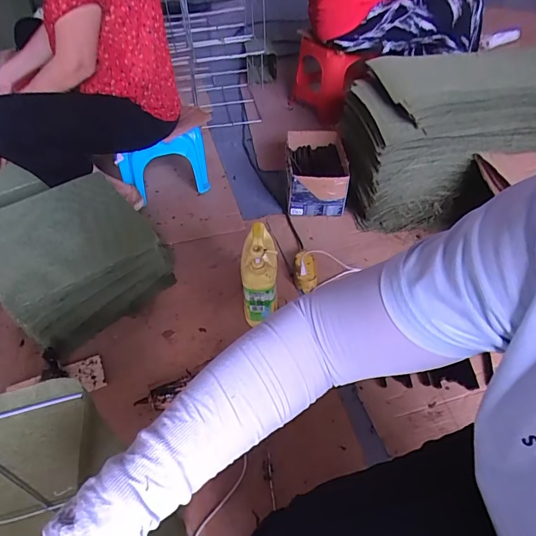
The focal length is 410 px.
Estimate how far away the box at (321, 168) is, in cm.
129.6
